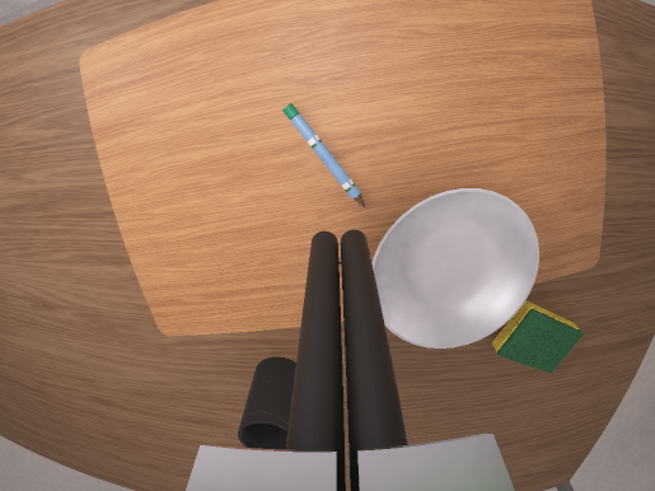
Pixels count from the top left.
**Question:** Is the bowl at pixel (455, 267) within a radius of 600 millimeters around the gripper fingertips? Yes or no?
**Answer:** Yes.

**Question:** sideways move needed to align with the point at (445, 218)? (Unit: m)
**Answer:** 0.118 meters to the right.

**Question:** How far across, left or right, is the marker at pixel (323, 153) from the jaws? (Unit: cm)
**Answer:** 1.1 centimeters to the left.

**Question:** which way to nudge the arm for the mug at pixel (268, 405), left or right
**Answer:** Left.

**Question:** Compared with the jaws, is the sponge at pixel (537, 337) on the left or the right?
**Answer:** Right.

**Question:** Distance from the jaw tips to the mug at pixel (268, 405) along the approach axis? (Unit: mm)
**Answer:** 161 millimeters.

